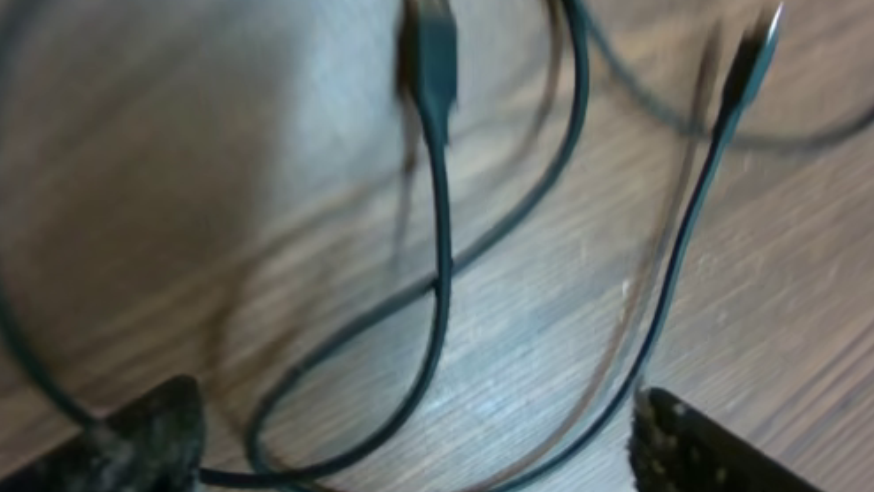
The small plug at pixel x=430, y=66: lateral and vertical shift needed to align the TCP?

Right 0.002 metres; up 0.037 metres.

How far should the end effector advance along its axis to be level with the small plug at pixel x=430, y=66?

Roughly 0.091 metres.

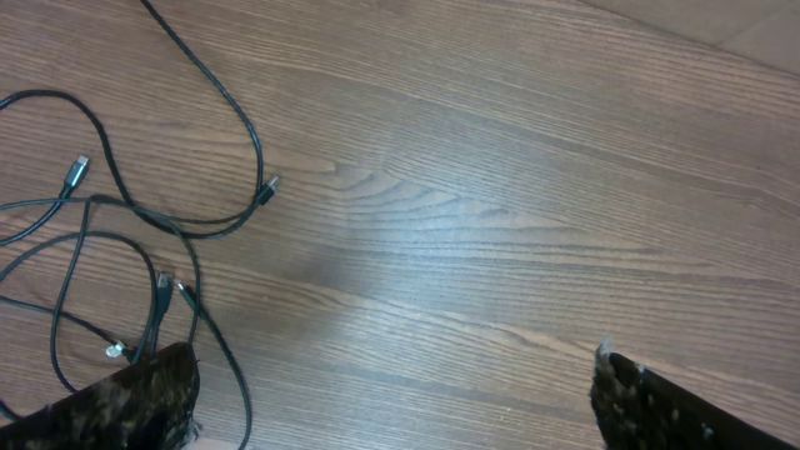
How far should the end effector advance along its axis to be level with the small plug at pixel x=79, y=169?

Roughly 0.280 metres.

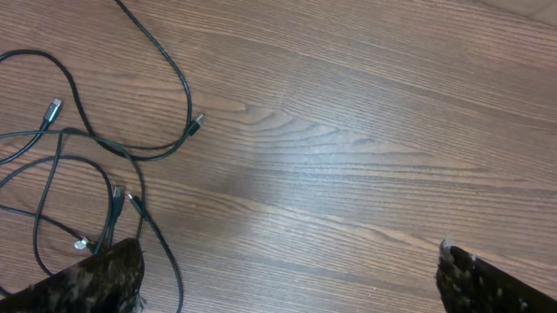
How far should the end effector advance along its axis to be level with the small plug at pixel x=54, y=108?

Roughly 0.280 metres.

